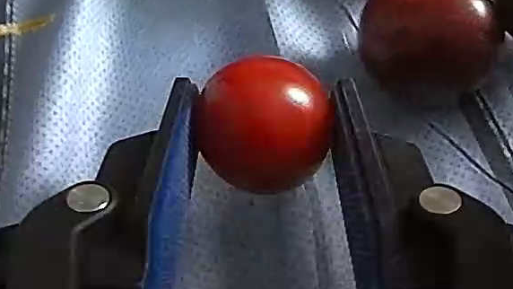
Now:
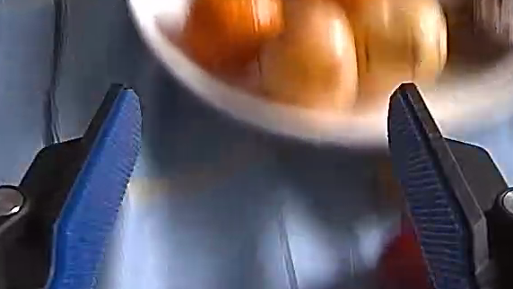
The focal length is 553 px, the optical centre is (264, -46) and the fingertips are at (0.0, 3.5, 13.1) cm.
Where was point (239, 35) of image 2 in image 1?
out of view
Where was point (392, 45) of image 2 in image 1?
out of view
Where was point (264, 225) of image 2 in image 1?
[244, 4]
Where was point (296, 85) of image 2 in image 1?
out of view
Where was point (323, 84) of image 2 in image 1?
out of view
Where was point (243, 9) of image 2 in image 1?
out of view
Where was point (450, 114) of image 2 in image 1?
out of view
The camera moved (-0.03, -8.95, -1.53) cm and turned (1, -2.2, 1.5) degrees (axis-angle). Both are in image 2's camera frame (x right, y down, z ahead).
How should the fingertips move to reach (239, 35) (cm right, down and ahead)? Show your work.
Same point in image 1: out of view, so can't triangulate
Estimated depth ≈ 22.6 cm
Right of the camera = (x - centre x) · depth / focal length = (239 - 264) · 22.6 / 553 = -1.0 cm
Down from the camera = (y - centre y) · depth / focal length = (35 - (-46)) · 22.6 / 553 = 3.3 cm
Offset = (right, down, depth) - fingertips = (-1.0, 3.3, 22.6) - (0.0, 3.5, 13.1) = (-1.0, -0.2, 9.5) cm
Is that point where the fingertips would close? no
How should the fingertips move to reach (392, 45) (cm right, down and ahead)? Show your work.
Same point in image 1: out of view, so can't triangulate
Estimated depth ≈ 20.7 cm
Right of the camera = (x - centre x) · depth / focal length = (392 - 264) · 20.7 / 553 = 4.8 cm
Down from the camera = (y - centre y) · depth / focal length = (45 - (-46)) · 20.7 / 553 = 3.4 cm
Offset = (right, down, depth) - fingertips = (4.8, 3.4, 20.7) - (0.0, 3.5, 13.1) = (4.8, -0.1, 7.6) cm
Is that point where the fingertips would close? no
